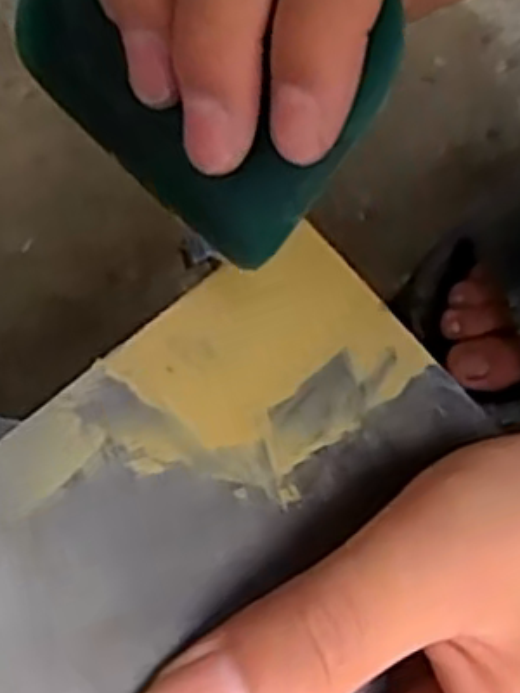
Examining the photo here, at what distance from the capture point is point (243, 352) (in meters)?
0.199

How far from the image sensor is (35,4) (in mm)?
233

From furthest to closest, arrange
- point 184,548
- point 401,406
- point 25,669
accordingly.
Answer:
point 401,406 → point 184,548 → point 25,669

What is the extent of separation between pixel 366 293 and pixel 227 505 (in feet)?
0.226

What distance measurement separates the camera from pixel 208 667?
0.152 meters

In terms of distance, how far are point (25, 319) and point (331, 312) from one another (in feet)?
1.222

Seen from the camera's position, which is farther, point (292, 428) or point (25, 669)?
point (292, 428)

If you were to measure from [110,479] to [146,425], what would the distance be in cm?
1.3

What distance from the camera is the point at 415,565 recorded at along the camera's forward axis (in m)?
0.159

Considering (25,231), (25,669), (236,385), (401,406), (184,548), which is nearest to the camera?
(25,669)

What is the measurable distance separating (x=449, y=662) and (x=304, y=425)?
5.3 cm

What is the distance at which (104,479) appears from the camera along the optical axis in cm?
16.9

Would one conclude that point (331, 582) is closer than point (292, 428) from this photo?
Yes

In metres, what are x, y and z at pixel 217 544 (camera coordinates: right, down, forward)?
(-0.007, 0.035, 0.174)

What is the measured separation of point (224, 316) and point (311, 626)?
0.070m

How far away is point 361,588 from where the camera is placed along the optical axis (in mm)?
156

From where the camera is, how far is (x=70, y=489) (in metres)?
0.165

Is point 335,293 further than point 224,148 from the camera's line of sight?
Yes

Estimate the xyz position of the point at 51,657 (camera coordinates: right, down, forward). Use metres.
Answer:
(-0.031, 0.047, 0.149)

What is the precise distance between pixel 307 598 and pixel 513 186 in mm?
459

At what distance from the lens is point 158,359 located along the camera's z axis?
18.7cm

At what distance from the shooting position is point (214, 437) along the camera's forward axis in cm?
18.5

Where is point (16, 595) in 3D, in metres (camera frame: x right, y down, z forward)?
(-0.037, 0.038, 0.151)
